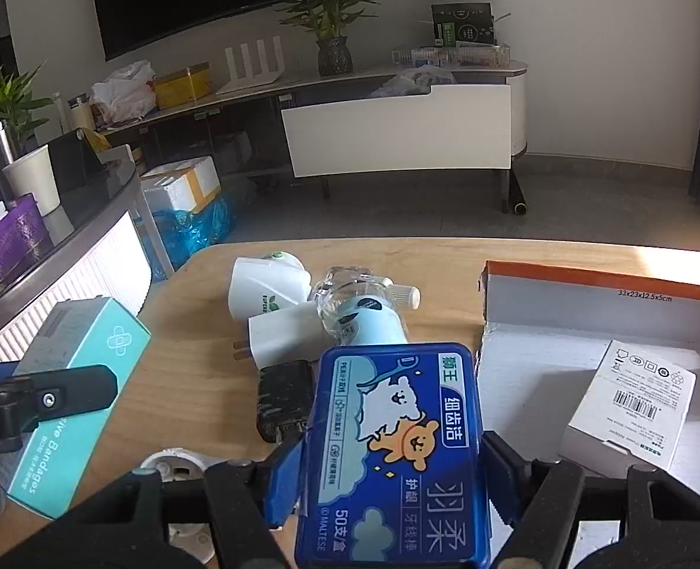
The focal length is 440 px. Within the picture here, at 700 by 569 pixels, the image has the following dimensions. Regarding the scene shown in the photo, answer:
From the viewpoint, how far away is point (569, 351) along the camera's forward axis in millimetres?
252

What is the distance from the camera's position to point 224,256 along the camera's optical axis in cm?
44.9

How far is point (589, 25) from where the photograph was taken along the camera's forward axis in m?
1.096

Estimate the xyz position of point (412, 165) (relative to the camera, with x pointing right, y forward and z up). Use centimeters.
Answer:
(15.7, 112.6, 31.4)

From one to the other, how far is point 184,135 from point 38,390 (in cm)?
144.9

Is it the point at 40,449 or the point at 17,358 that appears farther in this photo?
the point at 17,358

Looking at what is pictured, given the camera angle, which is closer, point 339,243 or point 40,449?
point 40,449

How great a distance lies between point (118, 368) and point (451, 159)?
1055 millimetres

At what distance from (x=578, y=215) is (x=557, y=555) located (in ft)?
4.346

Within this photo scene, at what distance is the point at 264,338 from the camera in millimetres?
282

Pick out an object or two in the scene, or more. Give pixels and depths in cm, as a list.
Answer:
- blue floss-pick box [397,442]: 11.3 cm
- black charger [285,397]: 24.0 cm
- white plug [285,329]: 28.5 cm
- orange-rimmed cardboard tray [654,318]: 23.7 cm
- white dispenser [263,283]: 30.8 cm
- light blue bottle [370,318]: 25.0 cm

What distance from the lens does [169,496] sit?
0.081 meters

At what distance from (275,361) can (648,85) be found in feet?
5.042

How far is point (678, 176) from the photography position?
1256mm

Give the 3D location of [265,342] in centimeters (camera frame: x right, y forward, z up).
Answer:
(-5.4, 27.8, -3.7)

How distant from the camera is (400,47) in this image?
4.357 feet

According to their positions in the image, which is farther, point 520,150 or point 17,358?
point 520,150

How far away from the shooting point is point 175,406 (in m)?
0.277
